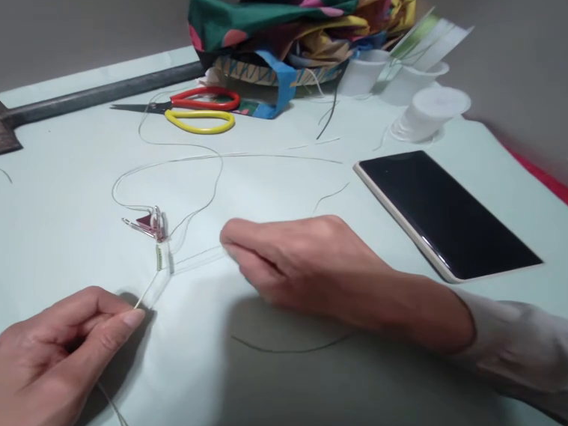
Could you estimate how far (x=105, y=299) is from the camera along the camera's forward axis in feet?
0.376

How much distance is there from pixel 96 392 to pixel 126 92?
1.367 ft

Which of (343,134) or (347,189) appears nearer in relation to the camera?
(347,189)

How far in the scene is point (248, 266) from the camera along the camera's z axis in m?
0.151

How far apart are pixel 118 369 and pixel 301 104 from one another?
1.333 feet

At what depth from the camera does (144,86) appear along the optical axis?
0.297 m

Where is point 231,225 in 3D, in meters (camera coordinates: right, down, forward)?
(-0.033, 0.011, 0.145)

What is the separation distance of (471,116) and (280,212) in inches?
11.09

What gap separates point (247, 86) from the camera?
13.76 inches

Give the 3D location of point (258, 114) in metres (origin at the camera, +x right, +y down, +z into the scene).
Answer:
(-0.036, -0.158, 0.314)

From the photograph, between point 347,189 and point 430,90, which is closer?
point 347,189

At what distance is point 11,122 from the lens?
220 mm

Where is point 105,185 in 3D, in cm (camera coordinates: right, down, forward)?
(-18.3, -4.0, 21.0)

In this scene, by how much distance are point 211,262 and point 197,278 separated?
21 millimetres

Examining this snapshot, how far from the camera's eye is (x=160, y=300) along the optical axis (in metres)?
0.161

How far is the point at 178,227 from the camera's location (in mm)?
203

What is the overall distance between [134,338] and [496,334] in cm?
21.4

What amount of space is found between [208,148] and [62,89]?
0.225 meters

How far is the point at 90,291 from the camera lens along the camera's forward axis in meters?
0.112

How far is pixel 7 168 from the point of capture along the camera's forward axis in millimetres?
197
